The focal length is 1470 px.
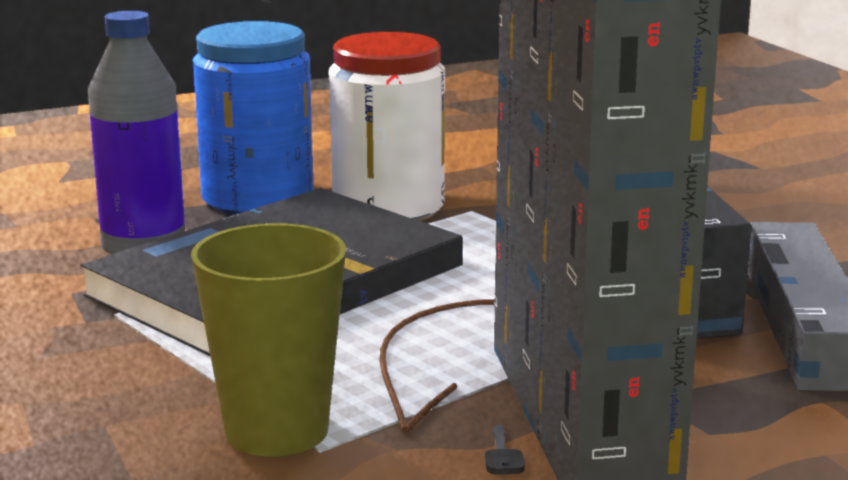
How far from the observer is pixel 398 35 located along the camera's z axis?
1.13 meters

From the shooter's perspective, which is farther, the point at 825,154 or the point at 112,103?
the point at 825,154

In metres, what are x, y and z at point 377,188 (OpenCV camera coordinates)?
(-0.035, -0.039, 1.103)

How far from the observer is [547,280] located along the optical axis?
757 millimetres

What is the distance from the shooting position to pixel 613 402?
0.71 metres

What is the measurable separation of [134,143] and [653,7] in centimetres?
49.2

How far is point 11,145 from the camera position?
1.31m

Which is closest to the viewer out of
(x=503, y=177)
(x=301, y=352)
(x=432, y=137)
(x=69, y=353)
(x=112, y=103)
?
(x=301, y=352)

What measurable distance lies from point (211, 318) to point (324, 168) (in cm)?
49.7

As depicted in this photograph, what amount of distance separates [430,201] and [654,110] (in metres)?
0.47

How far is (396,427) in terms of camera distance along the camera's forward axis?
82.0 cm

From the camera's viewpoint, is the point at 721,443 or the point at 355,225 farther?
the point at 355,225

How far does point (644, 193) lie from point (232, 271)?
24.9 centimetres

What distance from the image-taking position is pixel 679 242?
685 millimetres

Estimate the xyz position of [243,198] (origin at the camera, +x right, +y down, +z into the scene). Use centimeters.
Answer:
(-13.9, -3.2, 112.7)

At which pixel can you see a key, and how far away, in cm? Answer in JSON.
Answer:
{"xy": [503, 456], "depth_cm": 78.2}

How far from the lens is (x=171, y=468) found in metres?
0.78

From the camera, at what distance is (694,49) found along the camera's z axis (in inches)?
25.66

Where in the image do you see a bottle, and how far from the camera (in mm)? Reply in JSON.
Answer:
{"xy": [135, 139], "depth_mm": 1027}
